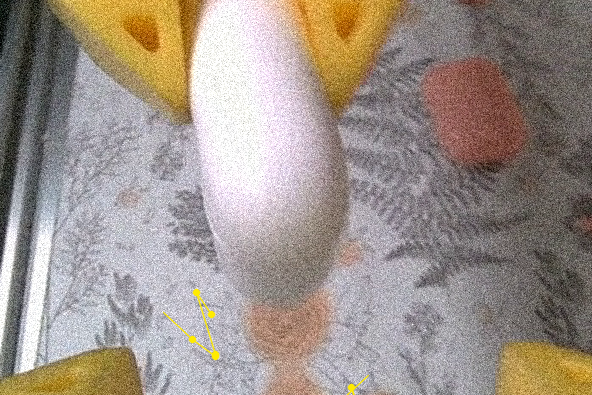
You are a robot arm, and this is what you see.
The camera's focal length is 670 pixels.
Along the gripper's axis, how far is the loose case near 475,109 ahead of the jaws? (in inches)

The axial distance from the jaws to the loose case near 475,109 is 9.5 inches.

